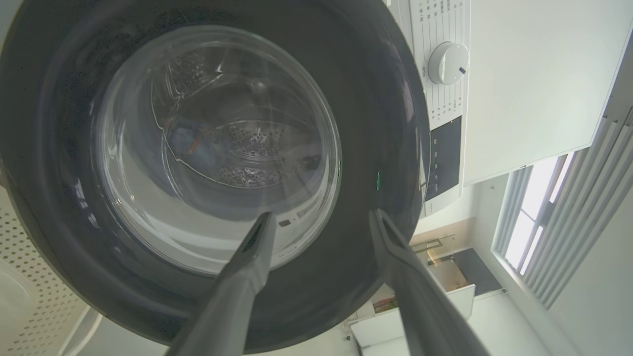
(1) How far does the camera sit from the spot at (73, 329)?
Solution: 37.0 cm.
